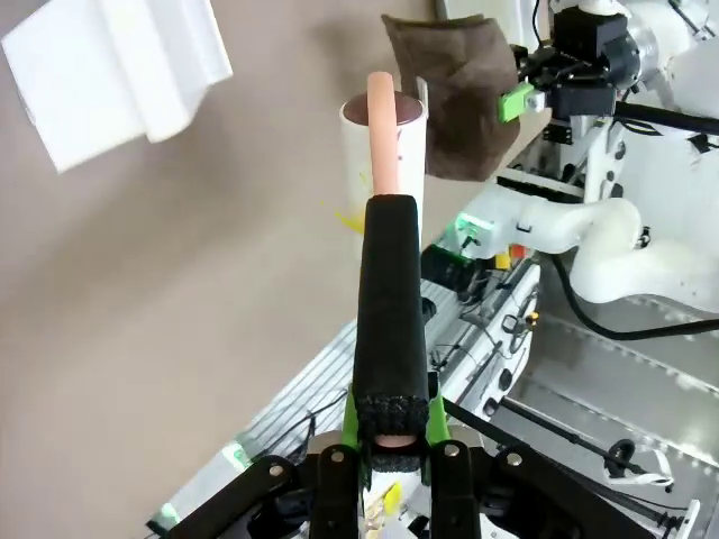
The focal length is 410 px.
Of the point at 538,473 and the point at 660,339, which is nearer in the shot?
the point at 538,473

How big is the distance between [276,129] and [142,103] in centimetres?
17.1

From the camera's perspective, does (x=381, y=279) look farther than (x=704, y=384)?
No

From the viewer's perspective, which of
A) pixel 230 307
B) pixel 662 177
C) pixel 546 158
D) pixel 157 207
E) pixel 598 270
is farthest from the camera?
pixel 662 177

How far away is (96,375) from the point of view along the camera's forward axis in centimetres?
28.1

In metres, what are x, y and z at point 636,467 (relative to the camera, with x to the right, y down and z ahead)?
(1.002, 0.695, 1.114)

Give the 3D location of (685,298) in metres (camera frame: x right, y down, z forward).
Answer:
(0.664, 0.046, 0.640)

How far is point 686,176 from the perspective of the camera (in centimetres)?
240.1

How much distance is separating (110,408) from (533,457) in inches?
13.46

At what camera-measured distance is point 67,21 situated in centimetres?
14.9

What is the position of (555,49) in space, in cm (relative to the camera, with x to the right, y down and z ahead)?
(18.5, -21.3, 31.2)

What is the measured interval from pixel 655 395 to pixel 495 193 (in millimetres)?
2729

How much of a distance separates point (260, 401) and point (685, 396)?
3.31m

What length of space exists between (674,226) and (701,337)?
99.5 centimetres

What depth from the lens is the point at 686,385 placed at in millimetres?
2353

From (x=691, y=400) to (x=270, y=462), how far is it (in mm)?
3486

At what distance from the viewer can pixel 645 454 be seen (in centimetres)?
220.6

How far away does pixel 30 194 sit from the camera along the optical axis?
204 mm

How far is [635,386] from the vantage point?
2.55 m

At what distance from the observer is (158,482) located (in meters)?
0.36

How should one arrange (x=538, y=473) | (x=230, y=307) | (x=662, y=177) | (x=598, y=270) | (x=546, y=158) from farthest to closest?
(x=662, y=177), (x=546, y=158), (x=598, y=270), (x=230, y=307), (x=538, y=473)

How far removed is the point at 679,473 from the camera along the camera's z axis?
198.1 cm

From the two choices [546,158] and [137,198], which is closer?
[137,198]
